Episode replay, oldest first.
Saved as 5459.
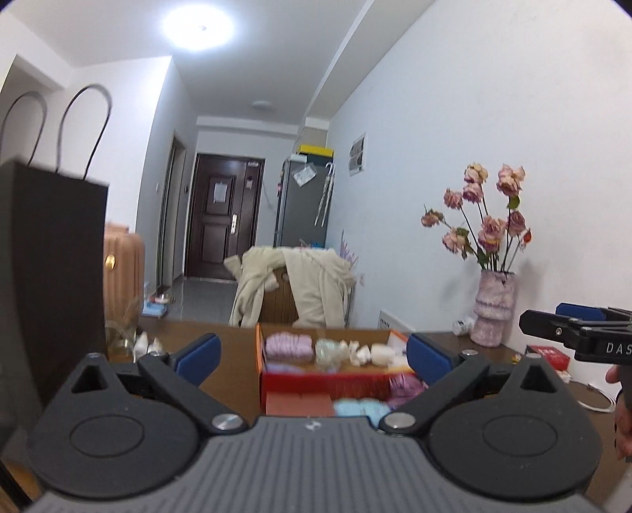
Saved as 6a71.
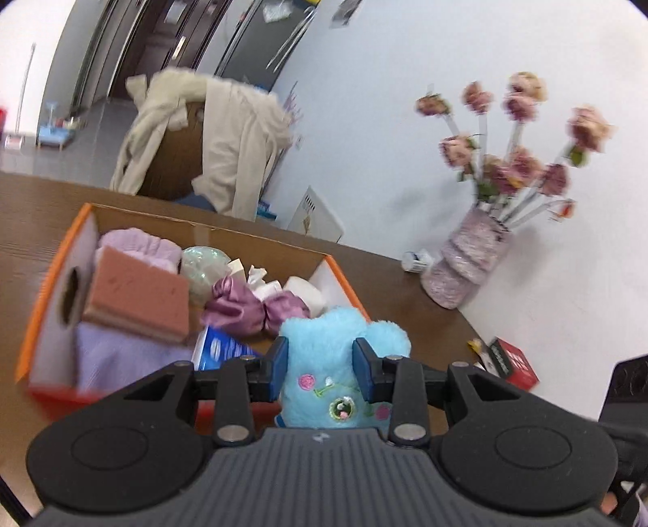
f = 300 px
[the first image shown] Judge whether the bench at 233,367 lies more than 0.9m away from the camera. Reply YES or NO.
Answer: NO
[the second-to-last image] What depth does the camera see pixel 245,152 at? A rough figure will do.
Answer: Looks like 4.5m.
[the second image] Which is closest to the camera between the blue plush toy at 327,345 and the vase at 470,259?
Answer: The blue plush toy is the nearer one.
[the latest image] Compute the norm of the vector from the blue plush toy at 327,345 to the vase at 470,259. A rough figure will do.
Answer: Roughly 0.6m.
